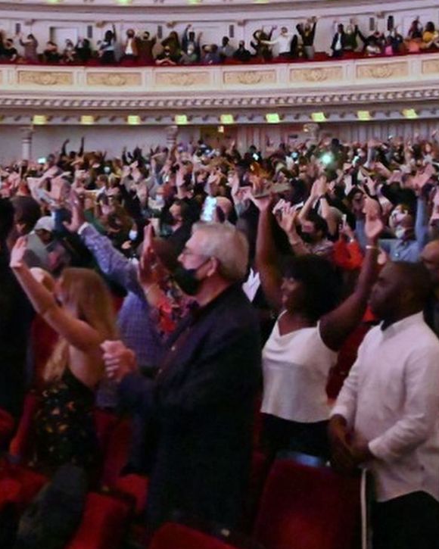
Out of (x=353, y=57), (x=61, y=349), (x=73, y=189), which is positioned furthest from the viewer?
(x=353, y=57)

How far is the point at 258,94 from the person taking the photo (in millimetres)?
22127

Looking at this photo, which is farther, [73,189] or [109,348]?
[73,189]

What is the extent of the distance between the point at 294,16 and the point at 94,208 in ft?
49.9

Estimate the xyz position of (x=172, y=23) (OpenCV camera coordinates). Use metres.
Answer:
(-1.13, -6.10, 24.05)

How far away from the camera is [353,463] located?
3.08 metres

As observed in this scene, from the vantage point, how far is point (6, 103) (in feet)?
73.9

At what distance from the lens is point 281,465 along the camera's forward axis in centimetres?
339

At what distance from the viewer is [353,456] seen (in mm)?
3082

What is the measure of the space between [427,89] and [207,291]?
17.7 metres

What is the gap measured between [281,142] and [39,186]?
1350cm

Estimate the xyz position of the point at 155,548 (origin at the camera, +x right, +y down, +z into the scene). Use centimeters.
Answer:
(-18, 76, 286)

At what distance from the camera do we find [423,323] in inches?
123

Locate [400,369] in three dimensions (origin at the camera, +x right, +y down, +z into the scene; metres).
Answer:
(0.56, 0.29, 3.07)

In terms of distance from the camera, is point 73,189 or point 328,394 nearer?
point 328,394

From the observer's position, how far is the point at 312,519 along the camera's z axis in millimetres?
3265

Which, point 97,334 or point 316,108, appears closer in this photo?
point 97,334

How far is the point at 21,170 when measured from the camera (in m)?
16.3

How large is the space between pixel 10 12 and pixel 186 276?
21904 mm

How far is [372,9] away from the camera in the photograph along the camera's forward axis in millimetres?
22273

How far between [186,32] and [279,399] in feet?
69.1

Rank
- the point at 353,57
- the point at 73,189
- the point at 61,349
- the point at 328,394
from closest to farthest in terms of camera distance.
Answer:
the point at 61,349, the point at 328,394, the point at 73,189, the point at 353,57

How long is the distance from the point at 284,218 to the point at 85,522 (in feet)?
11.4
